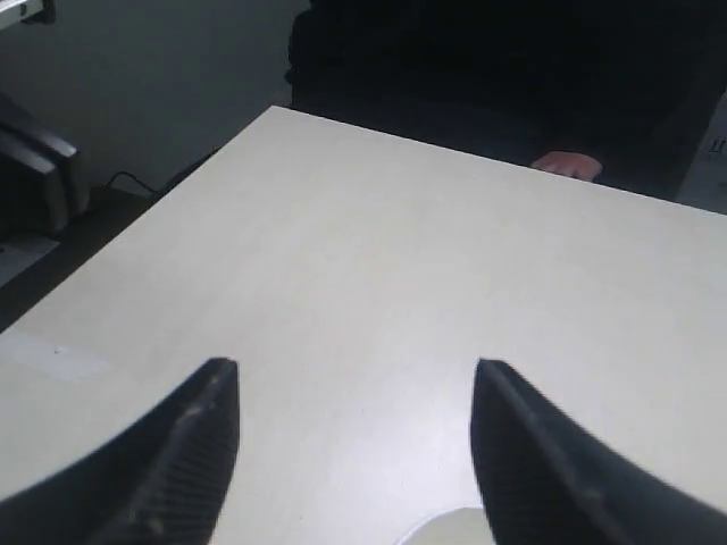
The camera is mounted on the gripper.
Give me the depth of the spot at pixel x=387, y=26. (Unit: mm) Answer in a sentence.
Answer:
The spot at pixel x=387, y=26 is at a depth of 687 mm.
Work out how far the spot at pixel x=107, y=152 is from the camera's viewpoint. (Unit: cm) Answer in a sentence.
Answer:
The estimated depth of the spot at pixel x=107, y=152 from the camera is 114.6 cm.
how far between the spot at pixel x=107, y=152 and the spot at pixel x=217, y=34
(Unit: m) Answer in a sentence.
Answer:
The distance from the spot at pixel x=107, y=152 to the spot at pixel x=217, y=34 is 0.335 m.
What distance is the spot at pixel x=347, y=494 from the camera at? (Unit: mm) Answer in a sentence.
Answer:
The distance between the lens and the spot at pixel x=347, y=494 is 274 mm.
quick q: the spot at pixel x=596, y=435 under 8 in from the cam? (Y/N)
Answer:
N
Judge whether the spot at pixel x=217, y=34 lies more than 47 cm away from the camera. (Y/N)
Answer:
Y
